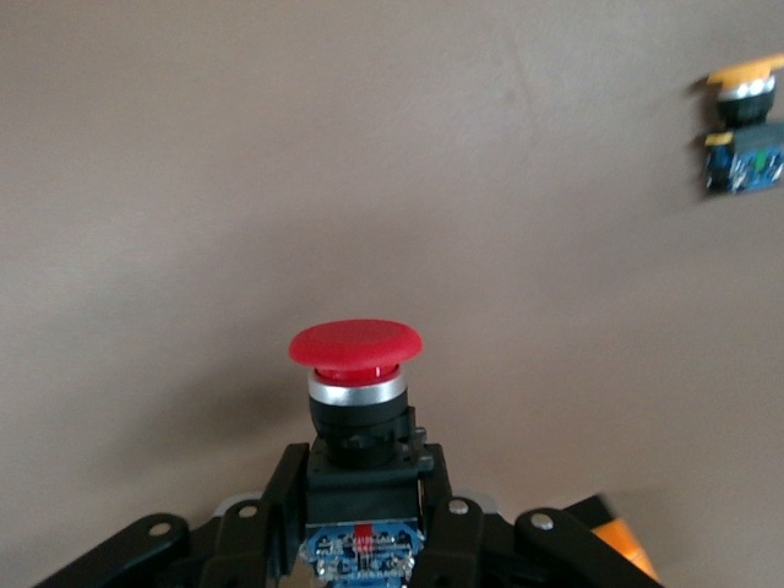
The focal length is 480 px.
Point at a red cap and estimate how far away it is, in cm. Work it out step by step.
Location: (358, 352)
Endpoints: (291, 357), (420, 348)
Apparent size = sqrt((420 - 291)**2 + (357 - 348)**2) = 129 px
Actual size ~ 3.7 cm
Distance = focal length * actual size / apparent size = 480 * 3.7 / 129 = 13.8 cm
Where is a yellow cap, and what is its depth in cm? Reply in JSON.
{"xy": [747, 72], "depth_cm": 28.5}
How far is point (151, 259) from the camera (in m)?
0.338
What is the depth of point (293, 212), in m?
0.331
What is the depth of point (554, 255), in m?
0.338
